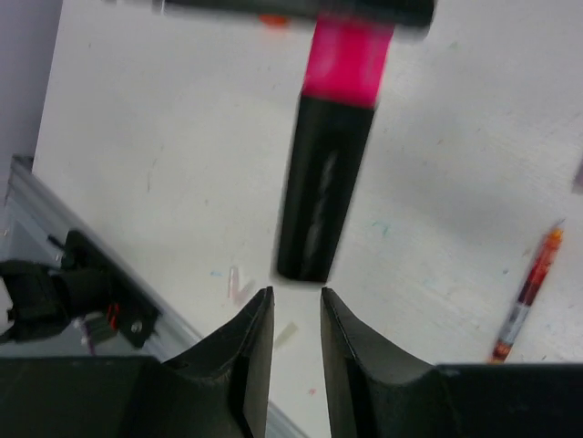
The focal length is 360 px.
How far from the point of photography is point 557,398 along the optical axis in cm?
3.1

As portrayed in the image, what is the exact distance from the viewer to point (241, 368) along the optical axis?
7.4 centimetres

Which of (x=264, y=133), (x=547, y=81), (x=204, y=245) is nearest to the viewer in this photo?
(x=547, y=81)

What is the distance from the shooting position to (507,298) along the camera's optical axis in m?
0.262

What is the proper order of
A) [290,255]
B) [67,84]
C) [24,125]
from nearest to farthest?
[290,255]
[67,84]
[24,125]

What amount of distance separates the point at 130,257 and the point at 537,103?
1.540 feet

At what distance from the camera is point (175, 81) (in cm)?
40.3

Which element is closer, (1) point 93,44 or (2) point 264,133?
(2) point 264,133

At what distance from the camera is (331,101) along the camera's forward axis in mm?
119

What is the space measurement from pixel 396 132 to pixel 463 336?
6.68 inches

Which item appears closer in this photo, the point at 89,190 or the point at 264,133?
the point at 264,133

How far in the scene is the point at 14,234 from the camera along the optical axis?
0.626 m

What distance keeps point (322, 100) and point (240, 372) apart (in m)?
0.087

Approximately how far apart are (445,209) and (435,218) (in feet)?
0.034

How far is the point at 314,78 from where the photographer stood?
11.8cm

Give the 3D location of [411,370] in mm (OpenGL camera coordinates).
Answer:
(22, -28, -69)

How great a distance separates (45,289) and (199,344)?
407 mm

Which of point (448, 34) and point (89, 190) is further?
point (89, 190)

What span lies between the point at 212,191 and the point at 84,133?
0.252 metres

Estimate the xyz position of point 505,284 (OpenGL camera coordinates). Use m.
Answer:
(0.152, -0.044, -0.262)

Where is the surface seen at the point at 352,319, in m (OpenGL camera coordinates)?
(0.016, -0.028, -0.106)

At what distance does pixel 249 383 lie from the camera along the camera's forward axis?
0.081m

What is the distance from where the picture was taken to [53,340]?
599mm
